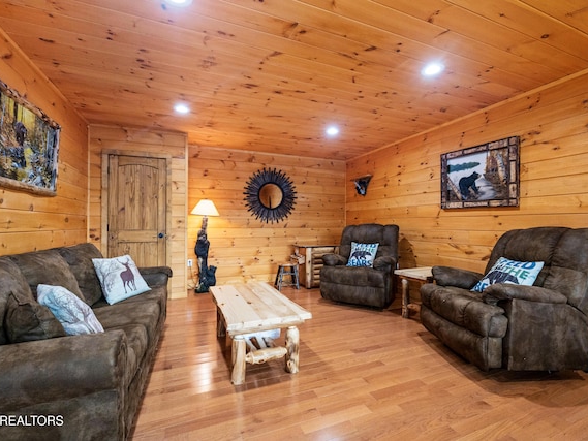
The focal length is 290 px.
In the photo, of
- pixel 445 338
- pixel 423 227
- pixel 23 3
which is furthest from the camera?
pixel 423 227

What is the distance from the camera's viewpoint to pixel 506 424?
1527 mm

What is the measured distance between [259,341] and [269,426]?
2.58 ft

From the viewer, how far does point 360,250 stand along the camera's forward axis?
406cm

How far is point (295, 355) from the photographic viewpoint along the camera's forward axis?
6.82 ft

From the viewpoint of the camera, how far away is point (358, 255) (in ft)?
13.2

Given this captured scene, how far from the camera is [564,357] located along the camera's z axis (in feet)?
6.24

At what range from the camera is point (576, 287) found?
1.94 meters

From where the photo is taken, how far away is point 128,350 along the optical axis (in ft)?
4.69

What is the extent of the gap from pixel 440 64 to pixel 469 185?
4.93ft

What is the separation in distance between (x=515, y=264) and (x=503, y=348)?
745 mm

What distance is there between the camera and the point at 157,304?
93.0 inches

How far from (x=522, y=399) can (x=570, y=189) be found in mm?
1768

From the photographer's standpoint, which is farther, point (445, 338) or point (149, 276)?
point (149, 276)

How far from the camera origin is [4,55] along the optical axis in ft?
6.49

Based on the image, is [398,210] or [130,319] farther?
[398,210]

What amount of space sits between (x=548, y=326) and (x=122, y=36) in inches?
135

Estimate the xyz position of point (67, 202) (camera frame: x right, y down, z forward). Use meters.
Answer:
(-2.32, -0.18, 3.06)

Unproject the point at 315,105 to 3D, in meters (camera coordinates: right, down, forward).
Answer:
(0.23, -1.22, 3.09)

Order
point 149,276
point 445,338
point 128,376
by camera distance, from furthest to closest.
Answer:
point 149,276
point 445,338
point 128,376

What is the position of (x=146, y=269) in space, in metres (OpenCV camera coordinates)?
(-1.51, 0.50, 3.04)

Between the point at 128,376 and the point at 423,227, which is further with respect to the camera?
the point at 423,227

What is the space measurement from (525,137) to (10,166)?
420 centimetres
